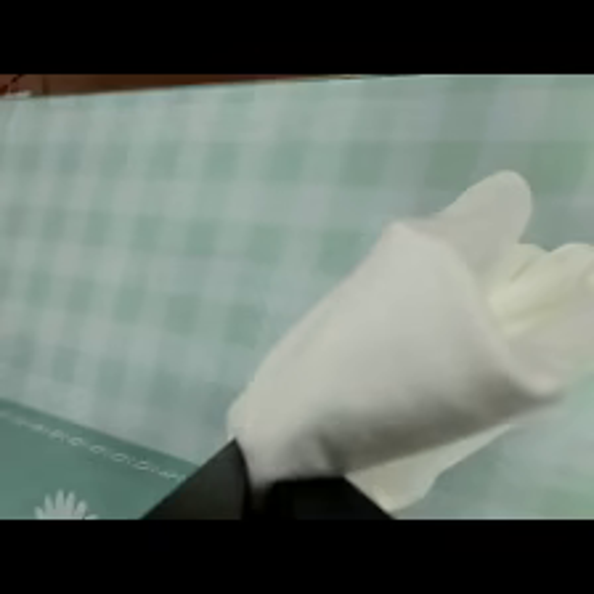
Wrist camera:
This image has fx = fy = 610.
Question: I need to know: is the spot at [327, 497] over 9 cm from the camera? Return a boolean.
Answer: True

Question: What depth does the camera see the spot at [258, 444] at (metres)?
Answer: 0.156 m.

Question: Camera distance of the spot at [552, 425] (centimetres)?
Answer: 44.1 cm.

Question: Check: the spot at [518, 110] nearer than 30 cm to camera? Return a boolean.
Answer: False

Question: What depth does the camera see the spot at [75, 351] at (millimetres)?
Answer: 684 mm.

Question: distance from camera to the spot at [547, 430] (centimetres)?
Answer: 44.3 cm.

